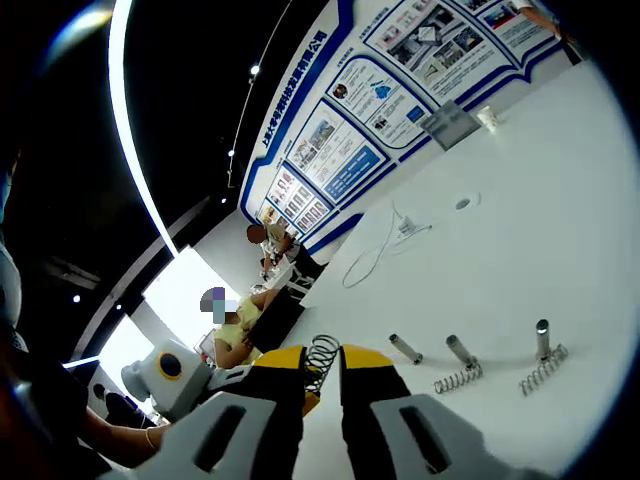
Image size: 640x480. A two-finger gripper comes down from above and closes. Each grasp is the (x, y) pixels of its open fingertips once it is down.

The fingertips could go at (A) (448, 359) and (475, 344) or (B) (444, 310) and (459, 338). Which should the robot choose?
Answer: A

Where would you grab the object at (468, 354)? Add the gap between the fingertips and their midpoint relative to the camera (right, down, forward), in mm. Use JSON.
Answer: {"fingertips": [[460, 336], [465, 372]], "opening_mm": 44, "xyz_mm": [133, 101, 150]}

